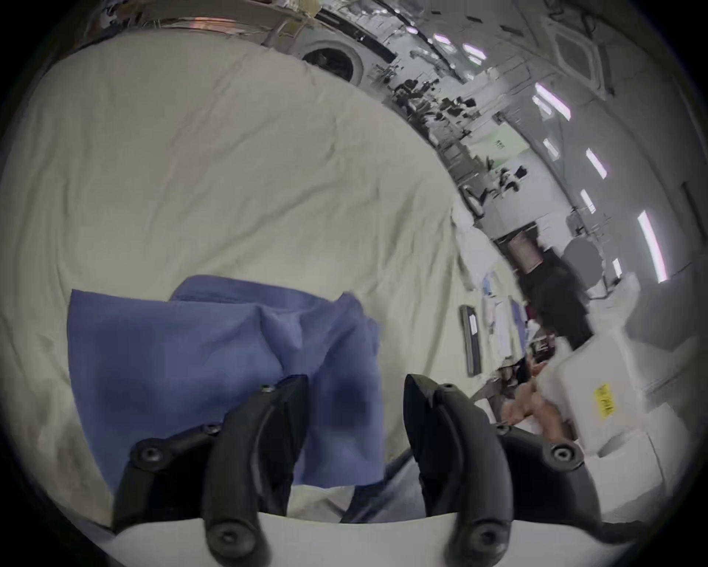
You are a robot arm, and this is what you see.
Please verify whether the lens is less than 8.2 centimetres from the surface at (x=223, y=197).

no

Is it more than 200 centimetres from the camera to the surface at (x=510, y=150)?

yes

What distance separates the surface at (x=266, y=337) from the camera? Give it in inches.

Looking through the camera, the surface at (x=266, y=337) is about 6.1 inches away.

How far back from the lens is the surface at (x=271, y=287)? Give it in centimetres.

Measured from the camera, the surface at (x=271, y=287) is 17.3 centimetres away.

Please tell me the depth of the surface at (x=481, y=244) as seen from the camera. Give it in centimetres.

The camera sees the surface at (x=481, y=244) at a depth of 67.8 centimetres.

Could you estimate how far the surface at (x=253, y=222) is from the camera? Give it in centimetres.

The surface at (x=253, y=222) appears at a camera distance of 18.9 centimetres.

